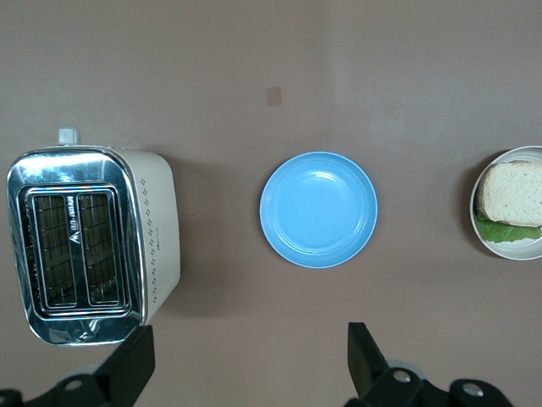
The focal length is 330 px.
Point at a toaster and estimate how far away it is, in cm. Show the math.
Location: (93, 208)
Edge pixels: (86, 145), (105, 342)
Size in pixels = sqrt((105 - 86)^2 + (342 - 145)^2) = 198 px
Real size ≈ 24.5 cm
Depth = focal length * real size / size in pixels = 330 * 24.5 / 198 = 40.8 cm
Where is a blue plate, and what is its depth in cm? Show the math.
Location: (318, 208)
Edge pixels: (260, 209), (377, 209)
Size in pixels = 377 - 260 = 117 px
Real size ≈ 19.9 cm
Depth = focal length * real size / size in pixels = 330 * 19.9 / 117 = 56.1 cm
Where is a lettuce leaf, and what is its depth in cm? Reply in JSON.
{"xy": [495, 232], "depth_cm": 56.3}
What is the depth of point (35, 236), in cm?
38.4
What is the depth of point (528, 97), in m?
0.558
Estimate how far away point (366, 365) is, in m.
0.119
